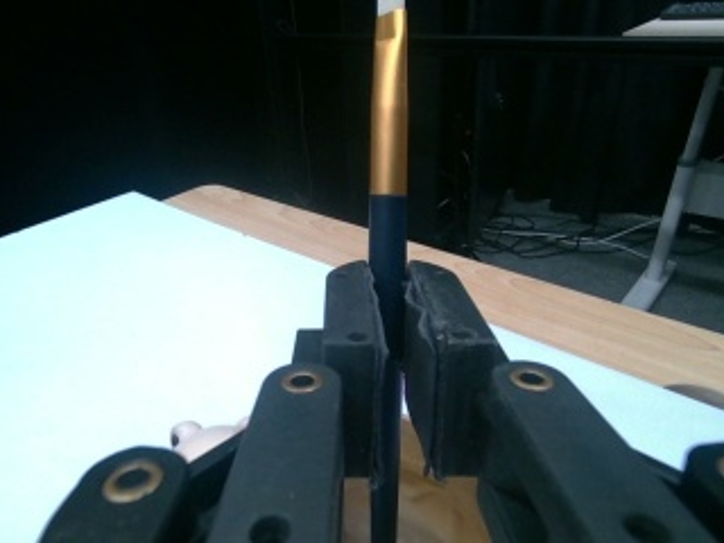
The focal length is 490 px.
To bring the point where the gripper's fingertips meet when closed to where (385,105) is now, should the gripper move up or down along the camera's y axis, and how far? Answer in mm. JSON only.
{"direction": "up", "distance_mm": 35}

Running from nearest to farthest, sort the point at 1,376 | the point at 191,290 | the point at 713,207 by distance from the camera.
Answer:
1. the point at 1,376
2. the point at 191,290
3. the point at 713,207

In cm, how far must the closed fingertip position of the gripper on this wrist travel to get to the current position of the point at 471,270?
30.7

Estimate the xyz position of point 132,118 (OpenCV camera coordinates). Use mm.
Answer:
(-507, -337, 1064)

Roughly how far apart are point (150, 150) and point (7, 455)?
3.321 ft

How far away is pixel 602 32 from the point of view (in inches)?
66.36

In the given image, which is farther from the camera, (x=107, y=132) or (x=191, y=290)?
(x=107, y=132)

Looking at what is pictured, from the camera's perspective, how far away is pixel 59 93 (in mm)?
927

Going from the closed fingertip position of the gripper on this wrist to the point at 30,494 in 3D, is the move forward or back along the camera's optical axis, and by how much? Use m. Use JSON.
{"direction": "forward", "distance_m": 0.105}

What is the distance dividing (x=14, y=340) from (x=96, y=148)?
32.63 inches

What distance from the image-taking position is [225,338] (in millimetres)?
314

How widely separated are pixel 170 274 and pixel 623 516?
0.384 metres

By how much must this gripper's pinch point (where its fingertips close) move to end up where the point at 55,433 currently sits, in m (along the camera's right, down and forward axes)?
(-0.165, 0.078, 0.136)

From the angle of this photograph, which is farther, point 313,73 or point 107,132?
point 313,73

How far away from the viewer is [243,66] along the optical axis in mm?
1277

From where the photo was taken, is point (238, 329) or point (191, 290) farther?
point (191, 290)

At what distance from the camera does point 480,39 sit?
3.292 ft

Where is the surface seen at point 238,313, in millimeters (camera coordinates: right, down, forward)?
(-85, 29, 337)

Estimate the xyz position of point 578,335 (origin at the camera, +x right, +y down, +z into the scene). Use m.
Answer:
(0.142, 0.043, 0.328)

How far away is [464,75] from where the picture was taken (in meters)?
1.548

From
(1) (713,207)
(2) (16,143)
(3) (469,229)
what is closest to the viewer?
(2) (16,143)

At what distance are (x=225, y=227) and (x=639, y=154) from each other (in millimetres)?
1776

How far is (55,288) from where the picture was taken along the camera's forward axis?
0.376m

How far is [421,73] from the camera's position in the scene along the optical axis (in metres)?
1.455

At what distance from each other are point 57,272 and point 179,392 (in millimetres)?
209

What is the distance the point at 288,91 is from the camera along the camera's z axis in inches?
53.05

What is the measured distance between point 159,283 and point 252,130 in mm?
1074
